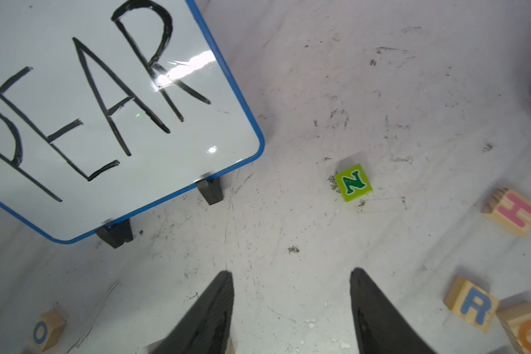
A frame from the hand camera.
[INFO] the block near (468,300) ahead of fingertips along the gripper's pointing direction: 5.5 cm.
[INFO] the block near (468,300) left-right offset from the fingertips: Right 15.8 cm.
